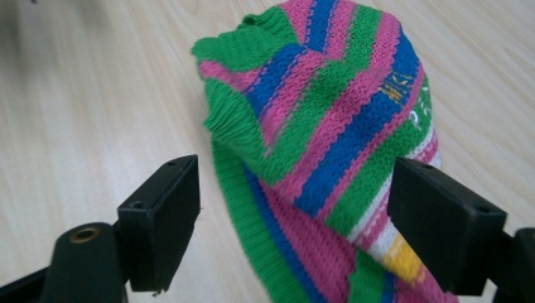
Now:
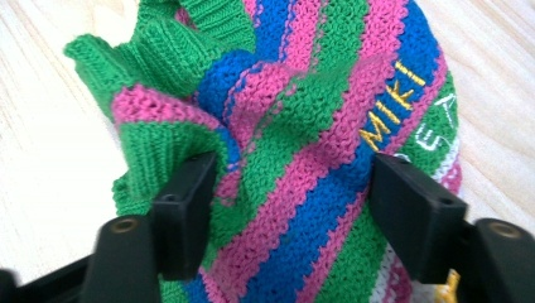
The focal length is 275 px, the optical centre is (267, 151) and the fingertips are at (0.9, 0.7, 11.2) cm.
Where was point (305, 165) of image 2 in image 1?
[336, 117]
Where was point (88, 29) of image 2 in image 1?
[212, 34]
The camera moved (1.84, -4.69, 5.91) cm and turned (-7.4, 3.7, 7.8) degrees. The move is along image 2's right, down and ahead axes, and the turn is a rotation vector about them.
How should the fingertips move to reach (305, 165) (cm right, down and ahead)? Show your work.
Same point in image 1: (336, 117)
Lens distortion: small
Without the rotation = (336, 117) rotated by (7.4, -3.7, -7.8) degrees = (311, 73)
Disparity in y = 73 - 165 = -92 px
Pixels from centre = 73 - 151 = -78 px
Depth = (focal length * move down - pixels from centre * move ahead) / disparity = (275 * (-4.69) - (-78) * 5.91) / (-92) = (-1289.75 - (-460.98)) / (-92) = -828.77 / (-92) = 9.0 cm
Right of the camera = (x - centre x) * depth / focal length = (305 - 267) * 9.0 / 275 = 1.2 cm
Down from the camera = (y - centre y) * depth / focal length = (165 - 151) * 9.0 / 275 = 0.5 cm
Offset = (right, down, depth) - fingertips = (1.2, 0.5, 9.0) - (0.9, 0.7, 11.2) = (0.3, -0.2, -2.2) cm
Is that point where the fingertips would close? yes
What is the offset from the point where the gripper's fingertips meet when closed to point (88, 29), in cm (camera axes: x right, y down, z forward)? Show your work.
Same point in image 1: (212, 34)
Lens distortion: small
Without the rotation = (212, 34) rotated by (7.4, -3.7, -7.8) degrees = (170, -2)
Disparity in x = 170 - 88 = 82 px
Pixels from centre = 170 - 267 = -97 px
Depth = (focal length * move right - pixels from centre * move ahead) / disparity = (275 * 1.84 - (-97) * 5.91) / 82 = (506 - (-573.27)) / 82 = 1079.27 / 82 = 13.2 cm
Right of the camera = (x - centre x) * depth / focal length = (88 - 267) * 13.2 / 275 = -8.6 cm
Down from the camera = (y - centre y) * depth / focal length = (29 - 151) * 13.2 / 275 = -5.9 cm
Offset = (right, down, depth) - fingertips = (-8.6, -5.9, 13.2) - (0.9, 0.7, 11.2) = (-9.5, -6.6, 2.0) cm
Is that point where the fingertips would close? no
